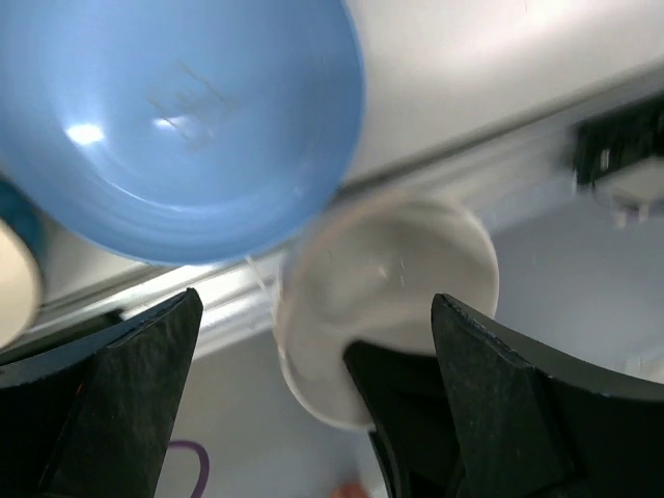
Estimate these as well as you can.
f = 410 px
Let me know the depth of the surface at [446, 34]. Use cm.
roughly 26.9 cm

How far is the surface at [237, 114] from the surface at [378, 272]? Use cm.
roughly 12.9 cm

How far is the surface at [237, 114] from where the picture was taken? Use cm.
roughly 24.8 cm

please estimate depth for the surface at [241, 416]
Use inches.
roughly 16.1 in

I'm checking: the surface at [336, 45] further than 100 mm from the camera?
yes

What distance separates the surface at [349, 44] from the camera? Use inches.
roughly 9.0 in

